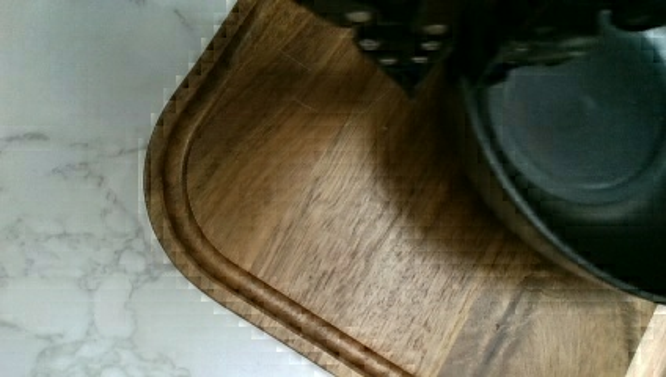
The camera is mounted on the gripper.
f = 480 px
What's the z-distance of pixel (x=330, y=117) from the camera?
about 20.7cm
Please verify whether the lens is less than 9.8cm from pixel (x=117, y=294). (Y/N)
N
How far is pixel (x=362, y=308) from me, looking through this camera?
about 19.8cm
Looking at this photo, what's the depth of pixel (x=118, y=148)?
about 20.8cm
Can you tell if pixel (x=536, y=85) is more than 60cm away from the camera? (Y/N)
N
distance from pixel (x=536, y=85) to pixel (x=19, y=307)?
about 24.2cm
